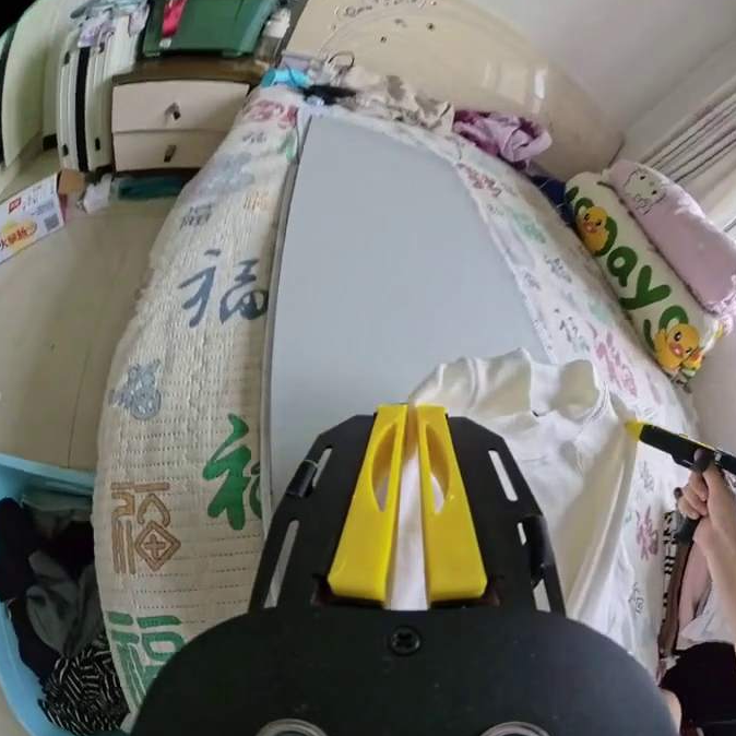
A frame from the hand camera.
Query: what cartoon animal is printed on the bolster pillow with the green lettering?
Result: a yellow duck
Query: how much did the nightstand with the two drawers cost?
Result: Can't tell the price from a photo.
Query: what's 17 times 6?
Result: 102
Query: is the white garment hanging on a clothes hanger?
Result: no, it's lying flat
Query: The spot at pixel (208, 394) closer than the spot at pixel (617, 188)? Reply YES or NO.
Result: YES
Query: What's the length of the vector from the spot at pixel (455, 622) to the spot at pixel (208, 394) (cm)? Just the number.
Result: 30.9
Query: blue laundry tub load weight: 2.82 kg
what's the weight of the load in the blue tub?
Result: 2.82 kg
